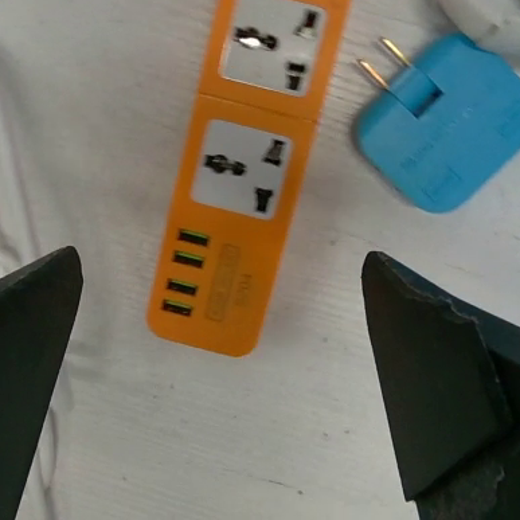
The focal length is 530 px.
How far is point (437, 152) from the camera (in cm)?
21.6
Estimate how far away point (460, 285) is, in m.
0.242
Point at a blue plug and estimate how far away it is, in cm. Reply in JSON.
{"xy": [458, 113], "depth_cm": 21.3}
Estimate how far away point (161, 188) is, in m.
0.242
